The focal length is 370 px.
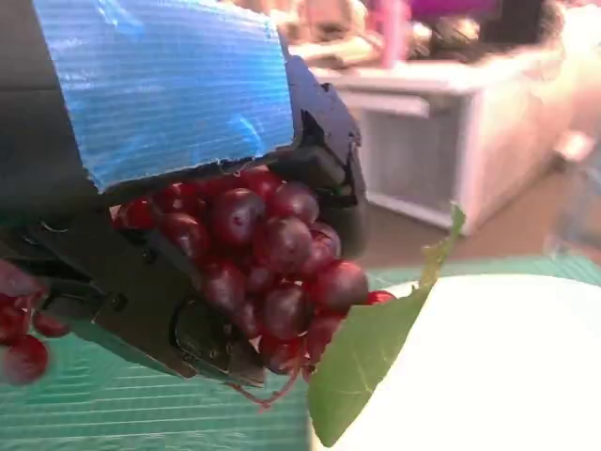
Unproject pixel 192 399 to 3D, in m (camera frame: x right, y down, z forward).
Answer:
(-0.082, 0.132, 0.280)

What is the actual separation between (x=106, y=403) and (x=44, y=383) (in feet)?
0.226

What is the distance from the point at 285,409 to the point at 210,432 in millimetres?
54

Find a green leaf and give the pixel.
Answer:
(366, 363)

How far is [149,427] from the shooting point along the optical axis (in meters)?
0.263

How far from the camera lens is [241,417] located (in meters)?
0.264

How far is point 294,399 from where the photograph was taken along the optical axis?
0.273 m

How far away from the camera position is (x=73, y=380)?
1.009 feet

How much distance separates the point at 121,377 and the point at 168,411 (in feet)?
0.200

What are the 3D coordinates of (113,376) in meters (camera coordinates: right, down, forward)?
(-0.157, 0.125, 0.307)

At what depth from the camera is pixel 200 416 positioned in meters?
0.267

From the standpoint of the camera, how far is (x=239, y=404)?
0.898 feet

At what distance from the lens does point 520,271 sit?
0.380 meters

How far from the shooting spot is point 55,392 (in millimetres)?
298

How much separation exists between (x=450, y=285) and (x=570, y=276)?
16.2cm
